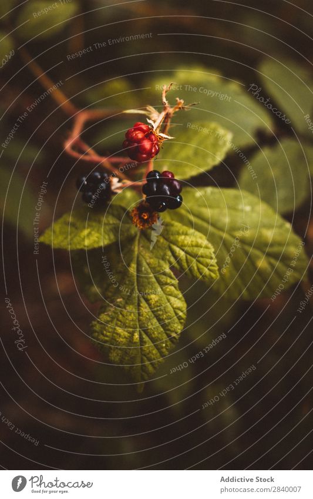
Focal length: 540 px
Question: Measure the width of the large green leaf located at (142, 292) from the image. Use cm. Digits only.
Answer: 4.6

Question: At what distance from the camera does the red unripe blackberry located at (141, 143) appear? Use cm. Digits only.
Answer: 17.8

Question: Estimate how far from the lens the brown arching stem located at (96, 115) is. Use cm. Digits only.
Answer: 26.8

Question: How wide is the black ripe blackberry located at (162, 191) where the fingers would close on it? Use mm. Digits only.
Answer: 15

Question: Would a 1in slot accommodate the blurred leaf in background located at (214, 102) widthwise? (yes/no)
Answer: no

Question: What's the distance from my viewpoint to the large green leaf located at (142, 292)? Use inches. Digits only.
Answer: 7.9

